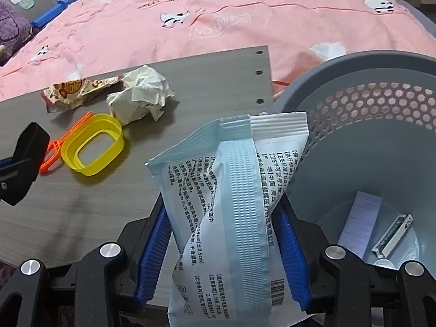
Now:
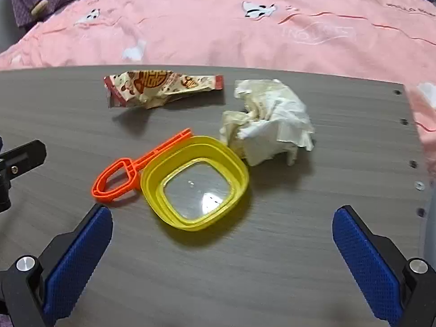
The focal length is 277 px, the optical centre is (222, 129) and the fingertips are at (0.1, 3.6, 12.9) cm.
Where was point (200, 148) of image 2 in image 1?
[99, 123]
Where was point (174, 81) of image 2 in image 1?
[87, 85]
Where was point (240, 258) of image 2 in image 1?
[118, 185]
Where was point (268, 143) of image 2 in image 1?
[128, 104]
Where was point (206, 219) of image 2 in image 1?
[98, 163]
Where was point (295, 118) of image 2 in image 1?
[149, 86]
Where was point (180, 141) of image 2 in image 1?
[85, 120]
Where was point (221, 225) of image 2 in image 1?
[109, 167]
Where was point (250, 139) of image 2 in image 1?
[115, 104]
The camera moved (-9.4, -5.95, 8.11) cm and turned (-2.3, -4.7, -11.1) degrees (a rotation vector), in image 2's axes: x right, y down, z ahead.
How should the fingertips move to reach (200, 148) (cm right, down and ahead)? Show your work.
Match in image 1: (99, 123)
Lens distortion: too large to triangulate
Estimated depth ≈ 22.2 cm
Right of the camera = (x - centre x) × depth / focal length = (200 - 222) × 22.2 / 277 = -1.8 cm
Down from the camera = (y - centre y) × depth / focal length = (148 - 129) × 22.2 / 277 = 1.5 cm
Offset = (right, down, depth) - fingertips = (-1.8, 1.5, 22.2) - (0.1, 3.6, 12.9) = (-1.9, -2.1, 9.3) cm
If I closed now, would that point be between the fingertips? no
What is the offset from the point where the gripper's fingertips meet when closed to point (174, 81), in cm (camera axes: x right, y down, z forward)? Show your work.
Match in image 1: (87, 85)
Lens distortion: too large to triangulate
Estimated depth ≈ 27.7 cm
Right of the camera ≈ -5.0 cm
Down from the camera ≈ -4.9 cm
Offset = (right, down, depth) - fingertips = (-5.0, -4.9, 27.7) - (0.1, 3.6, 12.9) = (-5.1, -8.5, 14.8) cm
If I closed now, would that point be between the fingertips? no
